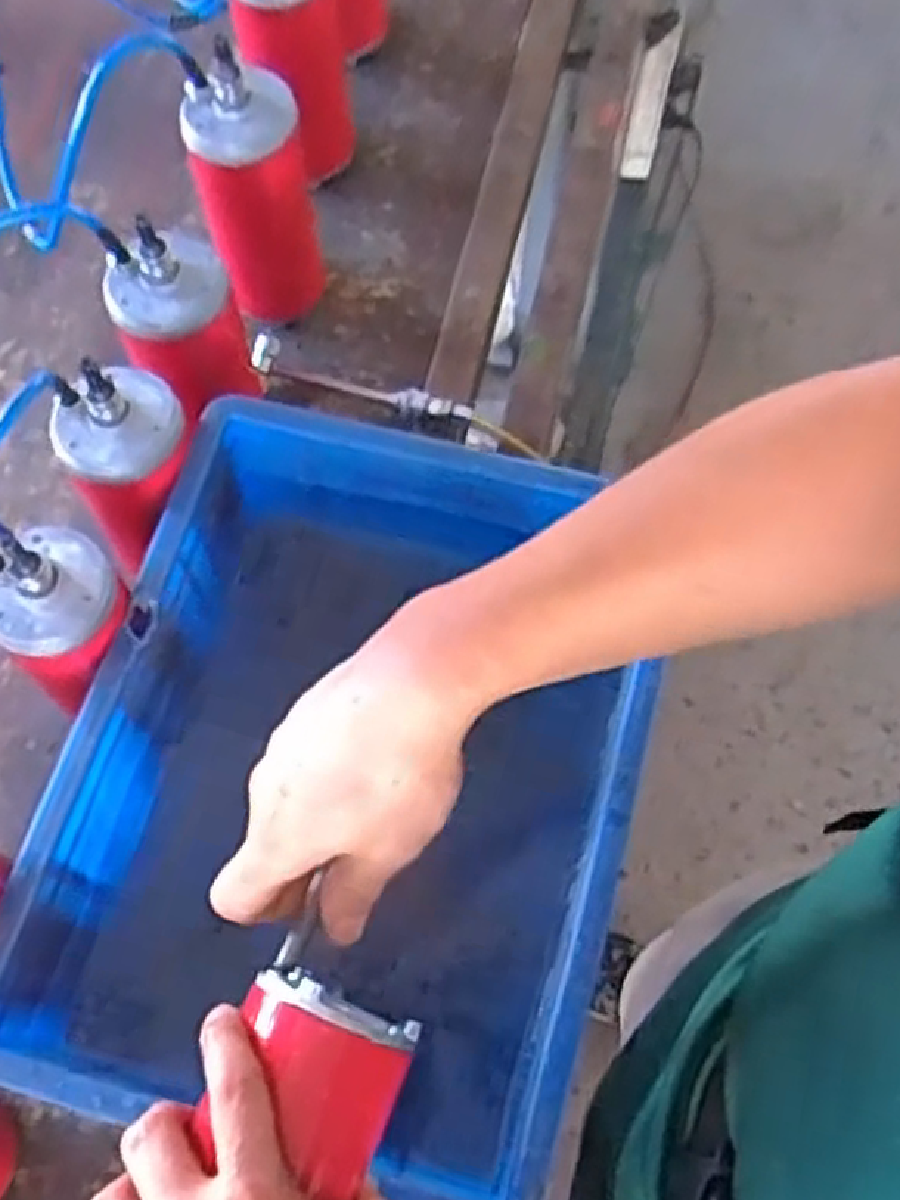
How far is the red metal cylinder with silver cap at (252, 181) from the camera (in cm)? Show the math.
Edges: (221, 36), (272, 326)
Actual size: about 20.7 cm
Size in pixels = sqrt((272 - 221)^2 + (326 - 36)^2) = 294 px
Focal length: about 1060 px
Distance = focal length * actual size / size in pixels = 1060 * 20.7 / 294 = 74.6 cm
